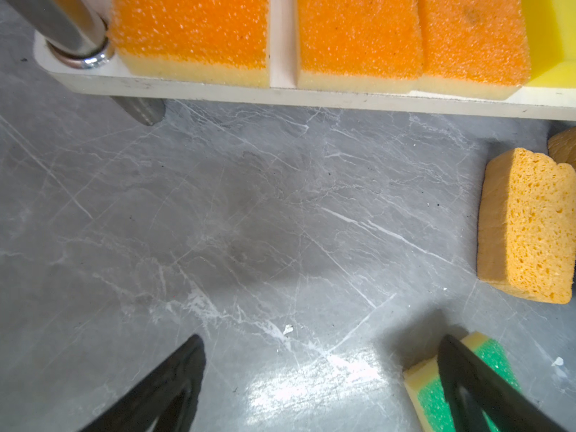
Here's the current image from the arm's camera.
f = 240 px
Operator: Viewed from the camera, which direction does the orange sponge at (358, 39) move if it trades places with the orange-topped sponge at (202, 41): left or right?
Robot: left
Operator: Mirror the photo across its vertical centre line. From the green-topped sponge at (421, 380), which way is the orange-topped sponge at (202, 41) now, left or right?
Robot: right
